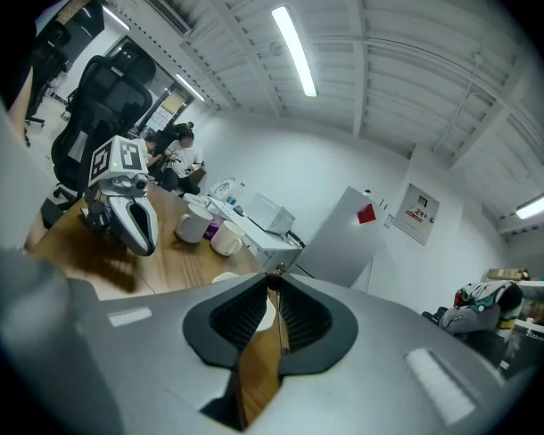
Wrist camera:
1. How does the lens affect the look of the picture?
The wide-angle lens bends straight lines and leaves the corners dark.
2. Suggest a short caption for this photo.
Robot gripper's view of mugs on a table
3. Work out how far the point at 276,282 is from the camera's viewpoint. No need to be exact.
11cm
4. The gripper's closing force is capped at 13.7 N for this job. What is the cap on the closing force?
The closing force is capped at 13.7 N.
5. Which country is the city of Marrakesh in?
Morocco
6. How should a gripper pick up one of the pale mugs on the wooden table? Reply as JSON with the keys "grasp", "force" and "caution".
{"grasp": "by the handle or the rim", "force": "gentle but firm", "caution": "keep it upright in case there is liquid inside"}
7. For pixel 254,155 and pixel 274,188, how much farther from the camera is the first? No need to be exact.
35cm
